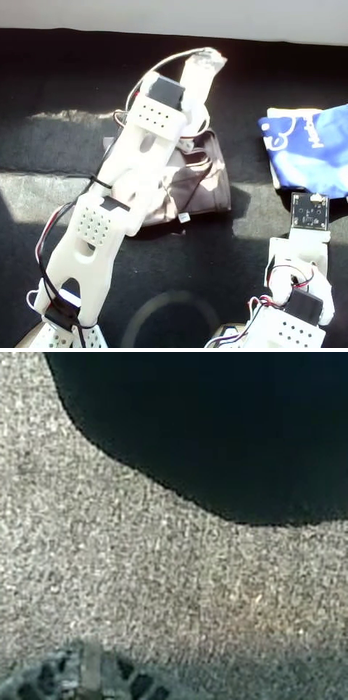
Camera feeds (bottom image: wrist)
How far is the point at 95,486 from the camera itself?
0.556 ft

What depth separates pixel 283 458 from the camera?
18.3 cm

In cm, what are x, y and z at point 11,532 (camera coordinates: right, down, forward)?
(-3.3, 0.1, 16.2)

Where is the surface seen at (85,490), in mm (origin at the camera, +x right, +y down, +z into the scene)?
(-19, -8, 169)

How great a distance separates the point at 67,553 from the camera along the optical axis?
16.4 cm

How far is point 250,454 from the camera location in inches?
7.12

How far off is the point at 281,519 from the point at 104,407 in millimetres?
47

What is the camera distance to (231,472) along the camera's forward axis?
0.586 ft

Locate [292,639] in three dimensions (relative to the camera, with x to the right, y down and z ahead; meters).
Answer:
(0.025, 0.024, 0.172)

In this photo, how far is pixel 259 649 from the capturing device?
16.9 centimetres

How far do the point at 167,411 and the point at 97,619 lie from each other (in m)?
0.05

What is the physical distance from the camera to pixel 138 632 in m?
0.16

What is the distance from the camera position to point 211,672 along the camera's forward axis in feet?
0.54

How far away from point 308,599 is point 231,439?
40 mm

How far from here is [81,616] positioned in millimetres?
161

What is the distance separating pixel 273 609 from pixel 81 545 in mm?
43
